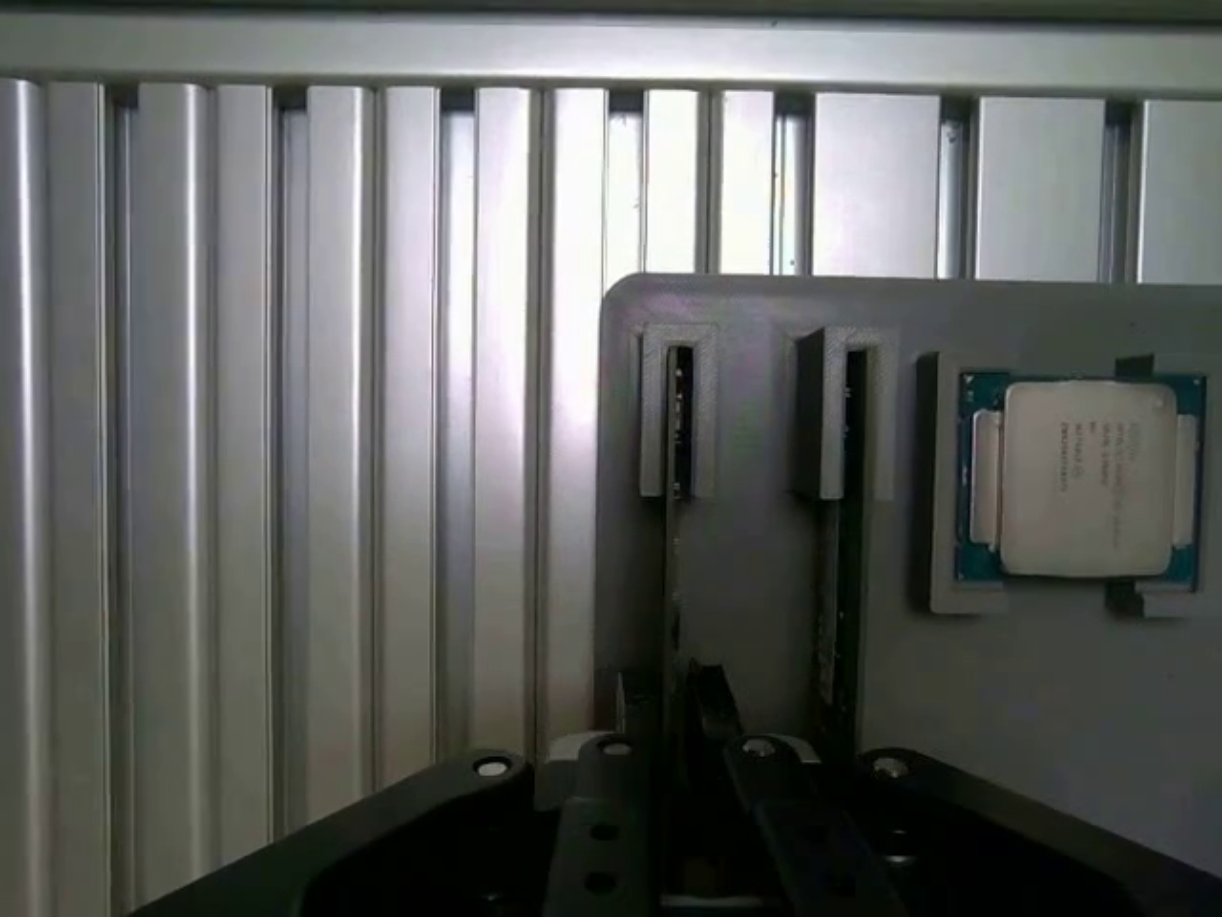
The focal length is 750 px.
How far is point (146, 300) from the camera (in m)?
0.180
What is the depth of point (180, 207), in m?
0.180
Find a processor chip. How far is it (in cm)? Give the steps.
Location: (1089, 444)
Opposite edges: (1086, 576), (1090, 380)
Apparent size = sqrt((1090 - 1086)^2 + (576 - 380)^2) = 196 px
Real size: about 4.2 cm
Distance from the camera = focal length * real size / apparent size = 750 * 4.2 / 196 = 16.1 cm
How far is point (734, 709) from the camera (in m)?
0.128
